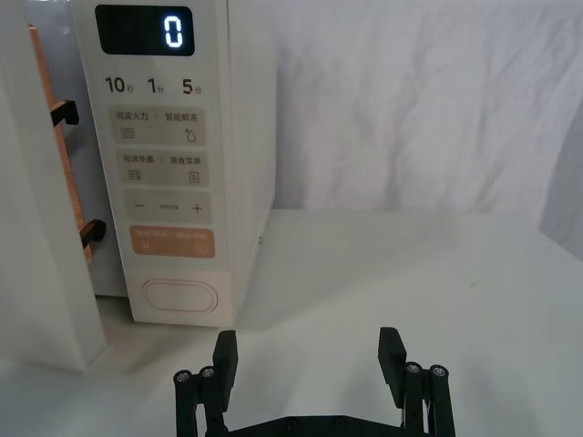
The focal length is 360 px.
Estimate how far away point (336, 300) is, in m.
0.336
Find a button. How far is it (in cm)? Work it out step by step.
Pixel: (179, 297)
Edge pixels: (145, 295), (217, 295)
Span in pixels = 217 - 145 = 72 px
Physical span ≈ 5.5 cm
Depth = focal length × physical span / span in pixels = 360 × 5.5 / 72 = 27.5 cm
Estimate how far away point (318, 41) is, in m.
0.508
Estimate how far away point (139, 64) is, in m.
0.200
